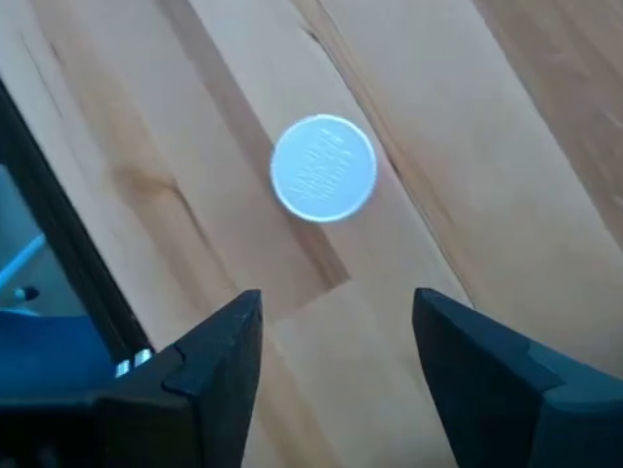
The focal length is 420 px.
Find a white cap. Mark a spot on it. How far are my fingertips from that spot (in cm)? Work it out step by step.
Where the fingertips would meet: at (345, 306), depth: about 10.9 cm
White cap: at (324, 165), depth: about 10.6 cm
Forward = object depth - fingertip depth = 10.6 - 10.9 = -0.3 cm
Right of the fingertips: about -0.5 cm
Down from the fingertips: about -3.6 cm
Distance = sqrt(forward^2 + right^2 + down^2) = sqrt((-0.3)^2 + (-0.5)^2 + (-3.6)^2) = 3.6 cm
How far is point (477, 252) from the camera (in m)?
0.16
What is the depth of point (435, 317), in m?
0.09
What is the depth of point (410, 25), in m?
0.16
